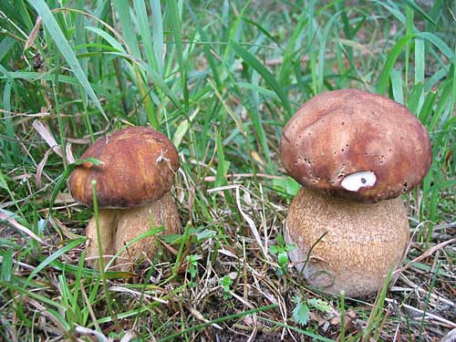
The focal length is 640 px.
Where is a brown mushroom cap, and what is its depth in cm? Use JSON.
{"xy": [357, 146], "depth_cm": 32.3}
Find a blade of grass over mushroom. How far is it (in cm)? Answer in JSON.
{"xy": [67, 176], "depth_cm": 34.7}
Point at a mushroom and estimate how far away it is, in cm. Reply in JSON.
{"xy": [351, 188], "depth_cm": 32.5}
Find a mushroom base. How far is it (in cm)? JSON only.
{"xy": [346, 241], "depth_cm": 35.3}
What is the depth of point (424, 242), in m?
0.405
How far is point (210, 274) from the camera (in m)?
0.359
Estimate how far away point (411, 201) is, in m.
0.443
